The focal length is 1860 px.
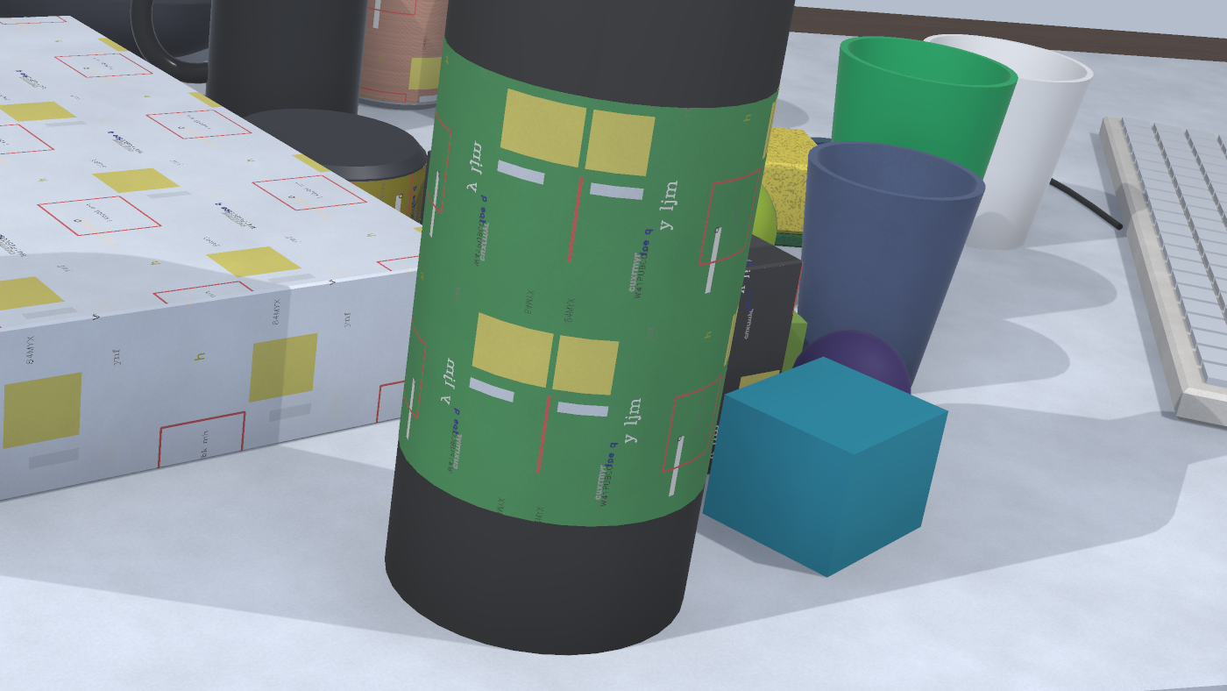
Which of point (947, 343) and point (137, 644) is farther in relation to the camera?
point (947, 343)

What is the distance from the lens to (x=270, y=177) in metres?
0.67

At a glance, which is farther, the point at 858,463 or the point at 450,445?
the point at 858,463

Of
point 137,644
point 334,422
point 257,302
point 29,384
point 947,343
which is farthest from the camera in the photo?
point 947,343

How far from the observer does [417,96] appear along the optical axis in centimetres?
95.6

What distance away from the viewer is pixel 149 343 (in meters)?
0.55

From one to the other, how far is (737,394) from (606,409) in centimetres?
11.0

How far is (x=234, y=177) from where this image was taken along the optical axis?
2.165 feet

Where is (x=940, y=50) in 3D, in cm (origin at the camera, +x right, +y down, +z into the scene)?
(13.7, -12.4, 78.3)

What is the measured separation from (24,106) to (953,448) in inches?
14.43

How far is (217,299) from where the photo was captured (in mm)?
559

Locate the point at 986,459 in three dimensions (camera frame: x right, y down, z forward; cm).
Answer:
(13.3, 4.1, 66.7)

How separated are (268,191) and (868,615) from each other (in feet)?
0.84

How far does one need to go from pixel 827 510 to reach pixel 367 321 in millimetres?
159

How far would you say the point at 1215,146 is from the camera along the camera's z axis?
1.08 metres

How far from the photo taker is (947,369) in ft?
2.43

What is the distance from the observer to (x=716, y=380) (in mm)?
501
